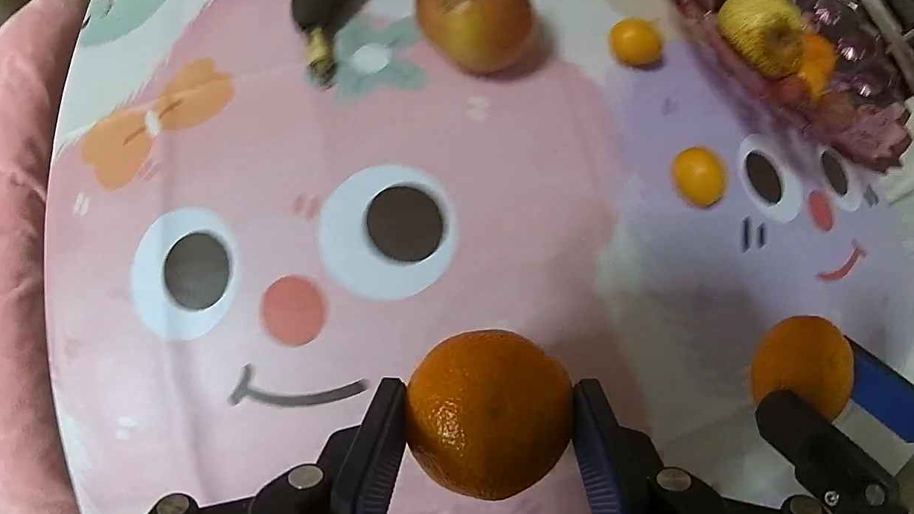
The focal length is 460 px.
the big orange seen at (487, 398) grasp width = 41 mm.
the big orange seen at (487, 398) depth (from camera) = 104 mm.
